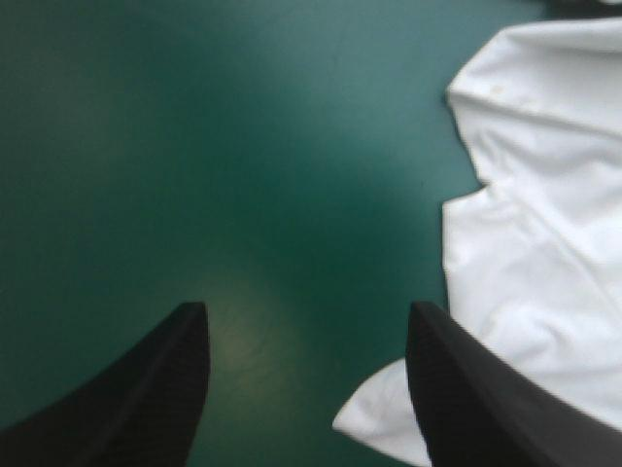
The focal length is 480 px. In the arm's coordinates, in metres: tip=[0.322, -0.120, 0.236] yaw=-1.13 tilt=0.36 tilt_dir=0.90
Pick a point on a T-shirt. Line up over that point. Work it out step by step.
T-shirt: pixel (535, 233)
Spot straight below the gripper: (355, 251)
Offset right in the picture: about 0.095 m
Offset up in the picture: about 0.009 m
Picture right, in the arm's axes = (cos(yaw), sin(yaw)) = (cos(-1.13), sin(-1.13)) = (0.427, -0.904)
Picture up, in the arm's axes = (-sin(yaw), cos(yaw)) = (0.904, 0.427)
Move = offset right * picture right + offset up * picture up = 0.095 * (0.427, -0.904) + 0.009 * (0.904, 0.427) = (0.049, -0.082) m
Target = tip + move = (0.322, -0.120) + (0.049, -0.082) = (0.371, -0.202) m
Length of the move = sqrt(0.049^2 + (-0.082)^2) = 0.096 m
Lined up already (within 0.02 m)? 0.096 >= 0.02, so no
